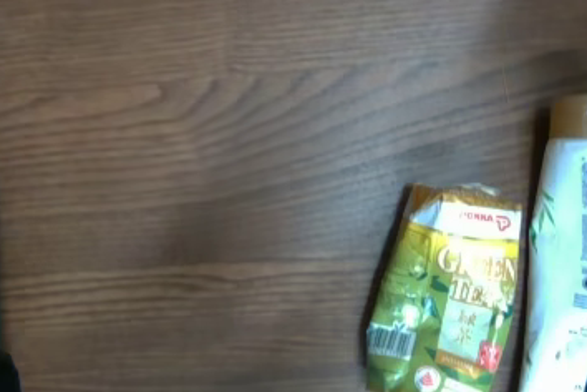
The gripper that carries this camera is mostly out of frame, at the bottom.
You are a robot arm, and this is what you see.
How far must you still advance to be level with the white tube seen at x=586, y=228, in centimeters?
About 19.5 centimeters.
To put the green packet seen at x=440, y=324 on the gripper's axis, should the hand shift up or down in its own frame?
Down.
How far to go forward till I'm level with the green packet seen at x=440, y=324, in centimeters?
About 17.5 centimeters.
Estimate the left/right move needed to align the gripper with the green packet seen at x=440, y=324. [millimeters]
Right 85 millimeters.
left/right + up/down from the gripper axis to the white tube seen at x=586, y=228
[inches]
Right 6.6 inches and down 3.2 inches.
